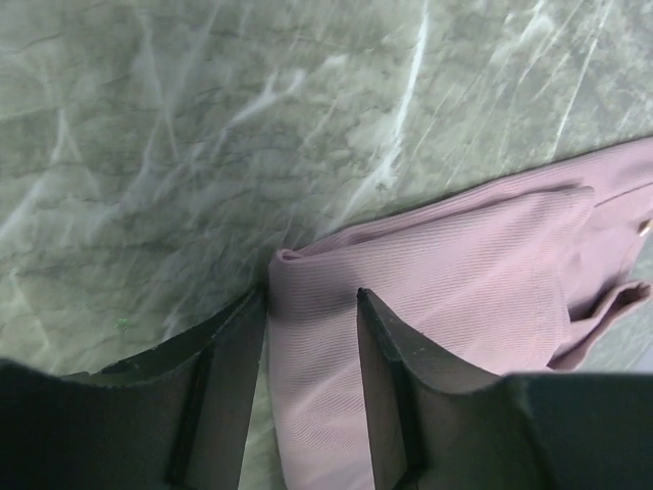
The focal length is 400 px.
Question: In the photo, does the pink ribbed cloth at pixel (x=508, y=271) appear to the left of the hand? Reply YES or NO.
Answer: NO

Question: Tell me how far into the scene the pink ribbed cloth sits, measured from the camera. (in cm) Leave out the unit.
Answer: 21.4

